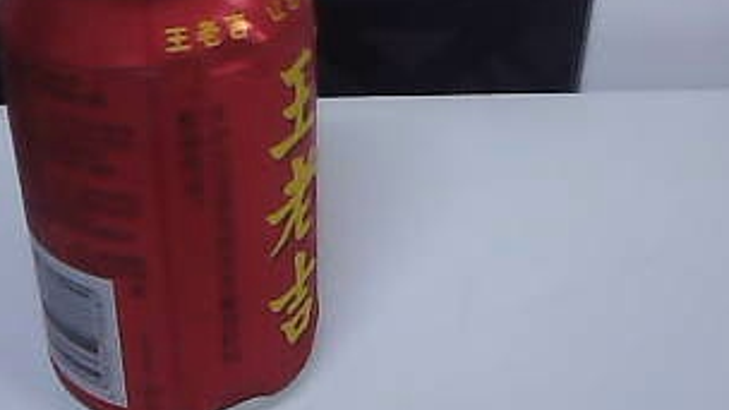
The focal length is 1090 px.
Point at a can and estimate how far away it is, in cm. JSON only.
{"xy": [152, 1], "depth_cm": 19.2}
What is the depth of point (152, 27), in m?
0.192
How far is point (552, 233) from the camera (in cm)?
30.3
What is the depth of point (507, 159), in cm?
33.6
